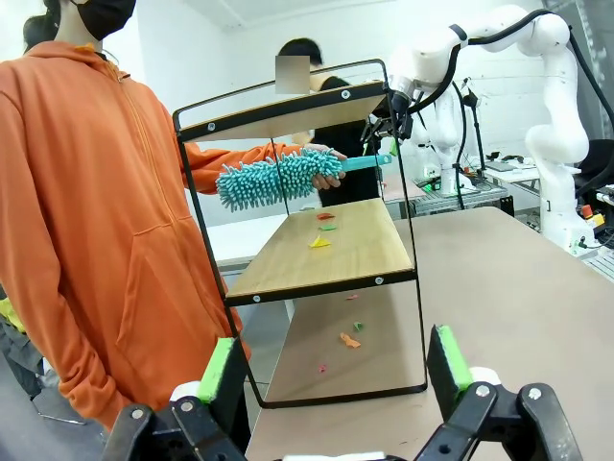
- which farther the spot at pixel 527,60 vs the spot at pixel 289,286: The spot at pixel 527,60
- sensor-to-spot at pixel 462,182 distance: 198.9 cm
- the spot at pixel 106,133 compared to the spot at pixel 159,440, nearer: The spot at pixel 159,440
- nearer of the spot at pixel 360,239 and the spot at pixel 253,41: The spot at pixel 360,239
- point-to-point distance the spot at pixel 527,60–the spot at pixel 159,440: 445.0 cm
